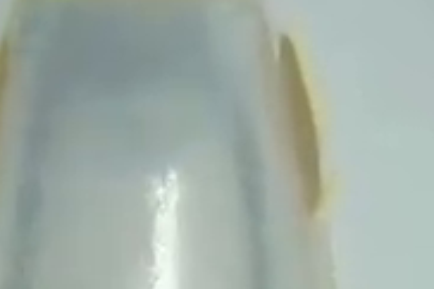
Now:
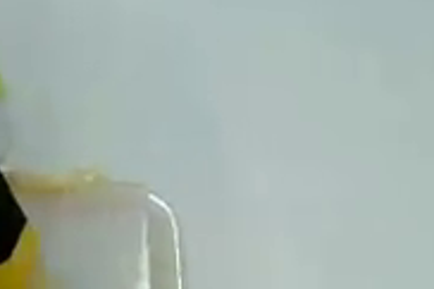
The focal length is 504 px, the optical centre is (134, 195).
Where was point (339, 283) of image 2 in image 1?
[391, 133]
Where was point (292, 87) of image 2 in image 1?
out of view
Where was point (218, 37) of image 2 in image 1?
out of view
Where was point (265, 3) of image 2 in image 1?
out of view
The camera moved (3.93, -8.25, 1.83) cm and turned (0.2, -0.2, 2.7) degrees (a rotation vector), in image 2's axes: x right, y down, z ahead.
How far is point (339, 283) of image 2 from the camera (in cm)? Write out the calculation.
Same point in image 1: (391, 133)
Lens distortion: too large to triangulate
Depth ≈ 23.1 cm
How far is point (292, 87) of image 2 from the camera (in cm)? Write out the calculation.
Same point in image 1: out of view, so can't triangulate
Depth ≈ 29.3 cm
